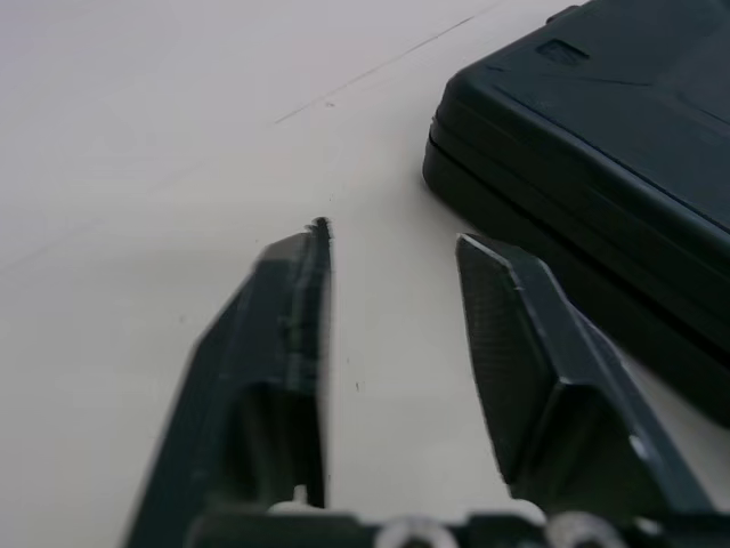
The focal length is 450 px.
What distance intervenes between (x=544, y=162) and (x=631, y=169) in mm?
30

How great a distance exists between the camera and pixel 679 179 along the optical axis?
0.155 metres

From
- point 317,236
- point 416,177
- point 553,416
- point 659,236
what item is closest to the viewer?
point 553,416

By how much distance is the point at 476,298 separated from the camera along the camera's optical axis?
84 mm

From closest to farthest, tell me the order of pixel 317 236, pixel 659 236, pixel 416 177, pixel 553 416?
pixel 553 416
pixel 317 236
pixel 659 236
pixel 416 177

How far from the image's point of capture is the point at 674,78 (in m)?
0.199

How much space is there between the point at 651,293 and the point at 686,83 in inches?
4.21

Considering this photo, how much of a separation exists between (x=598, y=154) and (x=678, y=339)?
73 mm

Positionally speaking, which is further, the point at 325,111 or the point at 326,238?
the point at 325,111

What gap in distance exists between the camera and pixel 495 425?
0.244ft

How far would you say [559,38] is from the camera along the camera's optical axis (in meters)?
0.215

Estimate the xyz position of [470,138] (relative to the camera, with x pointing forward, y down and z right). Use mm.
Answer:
(194, -59, 45)

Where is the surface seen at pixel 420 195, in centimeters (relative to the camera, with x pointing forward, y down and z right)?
(22.9, -4.0, 2.8)

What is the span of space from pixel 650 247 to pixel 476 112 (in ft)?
0.282

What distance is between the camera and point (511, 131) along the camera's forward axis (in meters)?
0.179

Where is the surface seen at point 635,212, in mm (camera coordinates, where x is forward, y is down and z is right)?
(153, -21, 93)

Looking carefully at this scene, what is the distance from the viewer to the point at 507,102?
179 mm

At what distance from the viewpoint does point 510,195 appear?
0.190 metres

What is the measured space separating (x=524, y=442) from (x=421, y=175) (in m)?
0.190

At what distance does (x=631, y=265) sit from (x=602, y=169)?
0.036 meters

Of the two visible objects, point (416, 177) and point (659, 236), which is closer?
point (659, 236)

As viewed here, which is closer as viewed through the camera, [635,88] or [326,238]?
[326,238]

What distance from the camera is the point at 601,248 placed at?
0.167 metres
